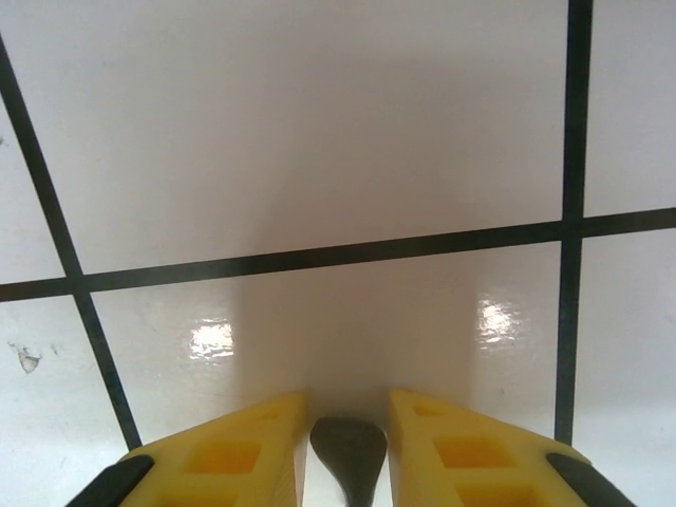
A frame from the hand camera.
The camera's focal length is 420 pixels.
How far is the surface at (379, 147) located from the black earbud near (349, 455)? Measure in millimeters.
63
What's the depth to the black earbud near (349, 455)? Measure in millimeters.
88
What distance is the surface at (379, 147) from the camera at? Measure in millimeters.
75
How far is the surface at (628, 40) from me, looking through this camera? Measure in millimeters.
68
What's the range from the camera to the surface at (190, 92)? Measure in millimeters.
74
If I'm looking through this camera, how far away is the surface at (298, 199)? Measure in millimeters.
79
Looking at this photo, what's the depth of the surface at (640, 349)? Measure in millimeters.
85
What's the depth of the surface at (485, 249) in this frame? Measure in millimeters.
80
